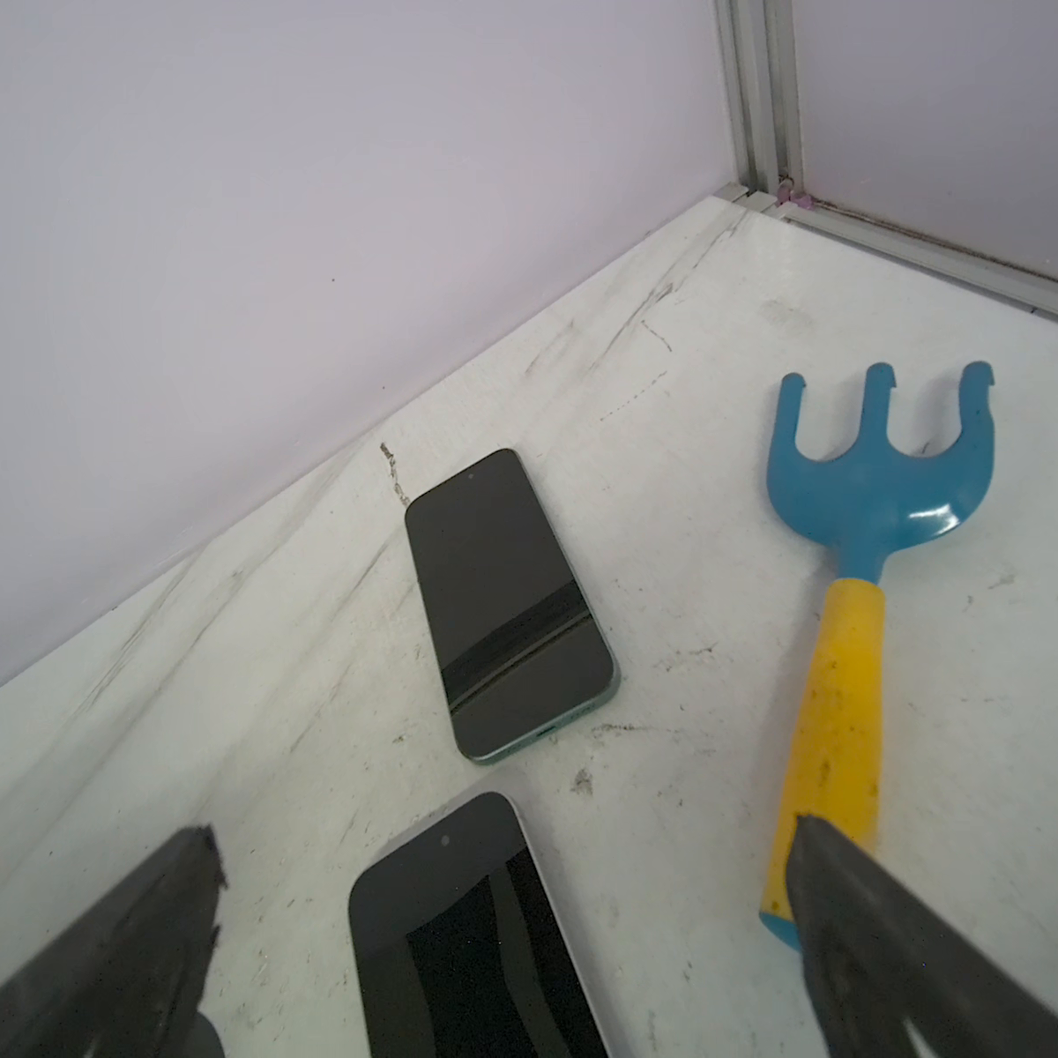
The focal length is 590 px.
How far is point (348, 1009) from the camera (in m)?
0.206
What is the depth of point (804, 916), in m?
0.090
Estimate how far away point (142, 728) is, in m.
0.330
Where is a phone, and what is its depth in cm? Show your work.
Position in the image: (525, 659)
Endpoints: (432, 635), (571, 569)
Apparent size = sqrt((571 - 432)**2 + (635 - 569)**2) = 154 px
Actual size ~ 7.0 cm
Depth = focal length * actual size / apparent size = 590 * 7.0 / 154 = 26.8 cm
